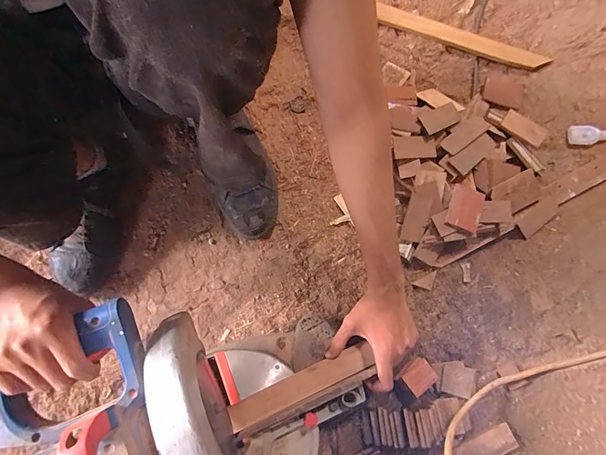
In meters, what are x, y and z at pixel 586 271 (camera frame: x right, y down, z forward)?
(0.456, 0.071, 0.590)

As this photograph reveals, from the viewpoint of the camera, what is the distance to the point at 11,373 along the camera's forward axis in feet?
1.133

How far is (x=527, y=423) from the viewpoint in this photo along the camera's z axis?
1.769ft

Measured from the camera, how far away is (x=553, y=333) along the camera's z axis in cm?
56.8

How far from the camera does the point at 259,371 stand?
0.534 m

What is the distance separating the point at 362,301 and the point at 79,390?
0.448m

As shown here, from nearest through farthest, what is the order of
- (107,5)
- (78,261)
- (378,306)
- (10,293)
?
(107,5), (10,293), (378,306), (78,261)

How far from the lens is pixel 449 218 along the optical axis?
0.581 m

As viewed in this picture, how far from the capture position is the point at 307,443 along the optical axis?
49.9 cm

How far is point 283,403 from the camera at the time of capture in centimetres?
51.2

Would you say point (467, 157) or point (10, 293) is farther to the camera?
point (467, 157)

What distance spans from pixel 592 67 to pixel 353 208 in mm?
594

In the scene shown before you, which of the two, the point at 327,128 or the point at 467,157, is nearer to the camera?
the point at 327,128

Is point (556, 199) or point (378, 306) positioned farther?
point (556, 199)

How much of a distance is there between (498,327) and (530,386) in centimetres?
9.2

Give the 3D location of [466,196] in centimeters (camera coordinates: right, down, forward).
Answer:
(26.7, -5.1, 60.0)

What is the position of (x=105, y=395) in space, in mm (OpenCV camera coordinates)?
(-297, 252, 551)

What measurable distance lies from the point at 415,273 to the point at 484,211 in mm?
149

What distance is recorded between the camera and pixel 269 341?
57.0 centimetres

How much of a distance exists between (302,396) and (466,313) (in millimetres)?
294

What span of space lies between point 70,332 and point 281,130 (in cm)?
46.4

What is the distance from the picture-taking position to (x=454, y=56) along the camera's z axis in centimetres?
70.9

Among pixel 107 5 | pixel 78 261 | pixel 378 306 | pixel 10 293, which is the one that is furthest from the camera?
pixel 78 261
